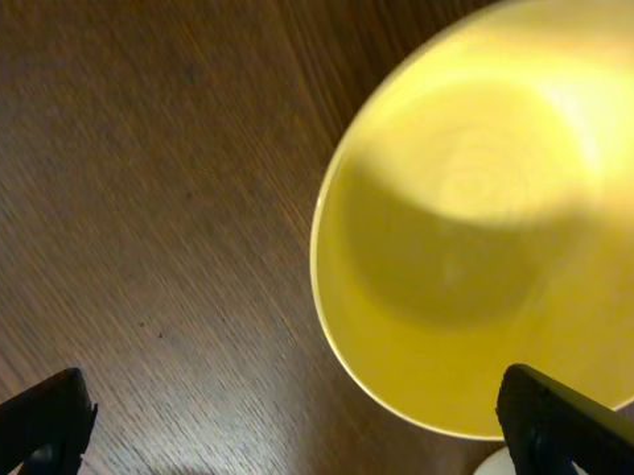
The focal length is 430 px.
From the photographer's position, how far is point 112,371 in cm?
16.3

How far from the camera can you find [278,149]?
5.70 inches

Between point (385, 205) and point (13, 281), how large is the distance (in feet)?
0.443

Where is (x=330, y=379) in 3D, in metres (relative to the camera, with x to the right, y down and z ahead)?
(0.005, 0.057, 0.174)

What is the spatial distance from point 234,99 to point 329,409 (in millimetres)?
127

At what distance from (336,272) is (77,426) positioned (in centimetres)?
8.5

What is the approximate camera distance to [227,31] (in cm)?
13.2

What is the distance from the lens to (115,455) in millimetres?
174

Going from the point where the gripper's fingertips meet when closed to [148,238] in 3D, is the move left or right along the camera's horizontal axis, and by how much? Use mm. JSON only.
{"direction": "left", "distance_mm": 55}

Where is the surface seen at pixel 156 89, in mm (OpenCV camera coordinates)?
(-52, -48, 135)

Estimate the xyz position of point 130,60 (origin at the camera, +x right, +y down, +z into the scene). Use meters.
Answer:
(-0.059, -0.056, 0.132)

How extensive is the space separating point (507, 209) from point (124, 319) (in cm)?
14.6

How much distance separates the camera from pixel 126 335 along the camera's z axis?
6.25 inches

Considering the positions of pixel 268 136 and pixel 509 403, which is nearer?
pixel 509 403

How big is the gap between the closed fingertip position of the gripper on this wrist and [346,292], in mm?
58

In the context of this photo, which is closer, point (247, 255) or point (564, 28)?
point (564, 28)

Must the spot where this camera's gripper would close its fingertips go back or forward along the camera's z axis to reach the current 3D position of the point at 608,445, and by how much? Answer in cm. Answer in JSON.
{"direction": "back", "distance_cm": 2.9}

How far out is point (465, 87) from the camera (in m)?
0.140

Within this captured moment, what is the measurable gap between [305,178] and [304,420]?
0.101 meters

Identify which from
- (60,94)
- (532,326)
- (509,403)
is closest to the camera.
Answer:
(509,403)

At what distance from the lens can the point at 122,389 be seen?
0.543ft

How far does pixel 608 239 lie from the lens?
0.149 m

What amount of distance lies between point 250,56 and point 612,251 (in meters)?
0.136

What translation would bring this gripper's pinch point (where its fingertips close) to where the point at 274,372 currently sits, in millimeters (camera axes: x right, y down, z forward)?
(-13, 20, 75)

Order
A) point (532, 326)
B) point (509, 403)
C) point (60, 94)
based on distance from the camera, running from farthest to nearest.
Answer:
point (532, 326) → point (60, 94) → point (509, 403)

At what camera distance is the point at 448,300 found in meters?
0.161

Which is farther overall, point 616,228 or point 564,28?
point 616,228
